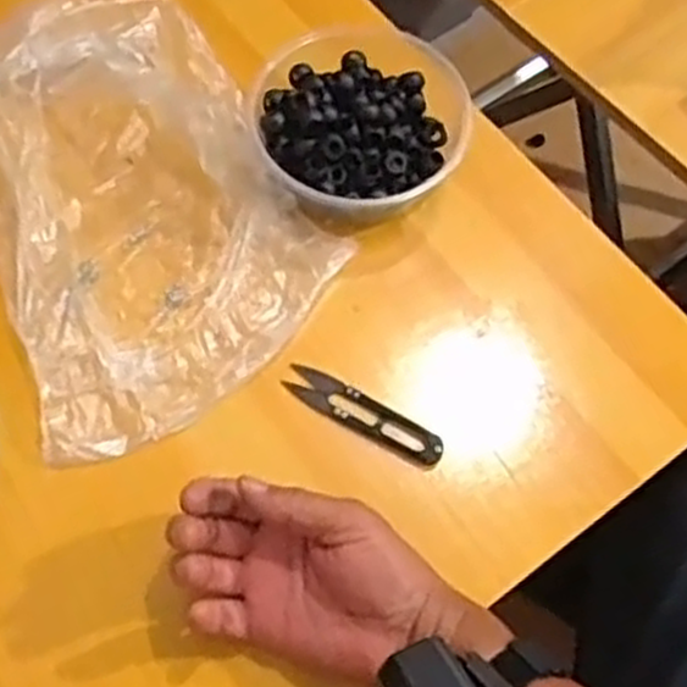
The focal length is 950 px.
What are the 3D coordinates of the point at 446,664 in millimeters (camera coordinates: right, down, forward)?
(46, 144, 444)

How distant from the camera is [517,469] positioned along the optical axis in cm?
57.5

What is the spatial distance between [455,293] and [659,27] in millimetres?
285

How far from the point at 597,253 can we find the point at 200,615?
34.2 centimetres

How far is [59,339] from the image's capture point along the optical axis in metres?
0.57

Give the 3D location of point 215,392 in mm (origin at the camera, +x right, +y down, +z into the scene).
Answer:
(-78, 30, 582)

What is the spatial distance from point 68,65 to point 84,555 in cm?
31.9

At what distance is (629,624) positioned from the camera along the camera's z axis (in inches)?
24.72

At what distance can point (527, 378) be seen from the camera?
598 millimetres

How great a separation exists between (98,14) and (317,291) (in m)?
0.25

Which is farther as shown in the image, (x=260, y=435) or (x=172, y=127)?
(x=172, y=127)

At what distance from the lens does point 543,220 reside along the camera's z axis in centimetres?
64.2

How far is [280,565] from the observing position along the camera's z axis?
50.9 cm

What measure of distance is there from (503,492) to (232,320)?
19.4cm

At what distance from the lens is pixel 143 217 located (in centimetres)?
62.8

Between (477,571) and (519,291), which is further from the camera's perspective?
(519,291)

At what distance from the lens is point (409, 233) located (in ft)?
2.09

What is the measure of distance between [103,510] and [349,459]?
0.476ft

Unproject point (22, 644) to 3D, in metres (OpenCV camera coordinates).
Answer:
(-0.174, 0.163, 0.520)

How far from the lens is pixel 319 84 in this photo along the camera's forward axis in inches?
24.65

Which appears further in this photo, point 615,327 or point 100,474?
point 615,327
